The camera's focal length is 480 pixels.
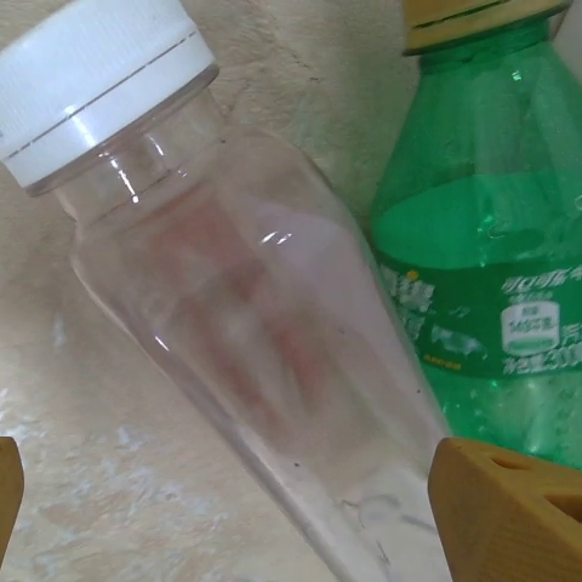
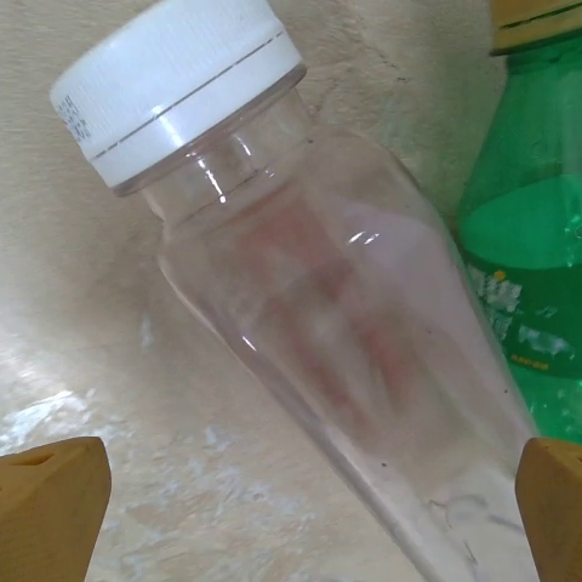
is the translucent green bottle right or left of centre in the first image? right
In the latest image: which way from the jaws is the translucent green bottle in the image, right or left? right
